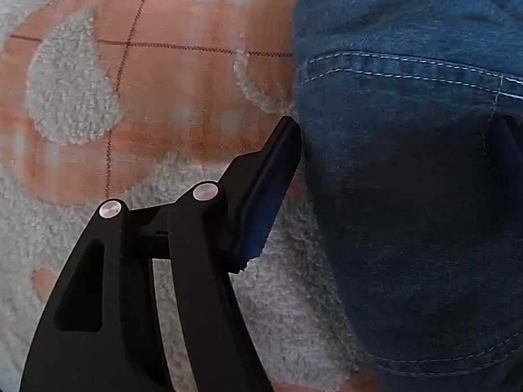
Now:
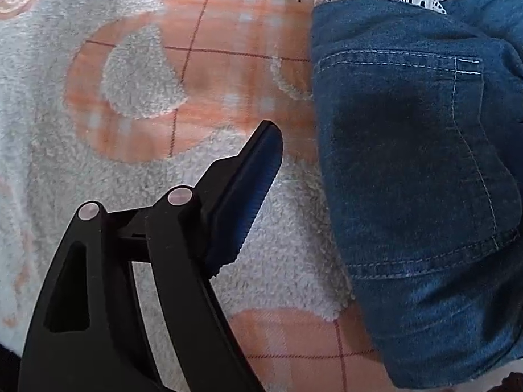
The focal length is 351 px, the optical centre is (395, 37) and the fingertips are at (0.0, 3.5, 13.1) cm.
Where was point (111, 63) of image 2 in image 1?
[36, 66]
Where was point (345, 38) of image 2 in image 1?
[347, 28]
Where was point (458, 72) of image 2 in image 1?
[502, 93]
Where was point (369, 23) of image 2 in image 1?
[382, 5]
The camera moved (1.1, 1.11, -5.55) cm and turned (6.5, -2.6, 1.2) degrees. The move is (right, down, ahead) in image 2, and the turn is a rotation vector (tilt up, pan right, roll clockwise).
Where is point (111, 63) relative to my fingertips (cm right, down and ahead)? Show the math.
Match in image 1: (36, 66)
Lens distortion: too large to triangulate
Estimated depth ≈ 14.7 cm
Right of the camera ≈ -15.7 cm
Down from the camera ≈ 1.4 cm
Offset = (right, down, depth) - fingertips = (-15.7, 1.4, 14.7) - (0.0, 3.5, 13.1) = (-15.7, -2.1, 1.6) cm
Between the fingers? no
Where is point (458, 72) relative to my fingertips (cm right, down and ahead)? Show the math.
Match in image 1: (502, 93)
Lens distortion: small
With the camera's turn undone = (502, 93) rotated by (-6.5, 2.6, -1.2) degrees = (524, 133)
Disparity in x = 524 - 458 = 66 px
Pixels from centre = 524 - 395 = 129 px
Depth = (focal length * move right - pixels from centre * move ahead) / disparity = (351 * 1.1 - 129 * (-5.55)) / 66 = (386.1 - (-715.95)) / 66 = 1102.05 / 66 = 16.7 cm
Right of the camera = (x - centre x) * depth / focal length = (458 - 395) * 16.7 / 351 = 3.0 cm
Down from the camera = (y - centre y) * depth / focal length = (72 - 37) * 16.7 / 351 = 1.7 cm
Offset = (right, down, depth) - fingertips = (3.0, 1.7, 16.7) - (0.0, 3.5, 13.1) = (3.0, -1.8, 3.6) cm
Between the fingers? no
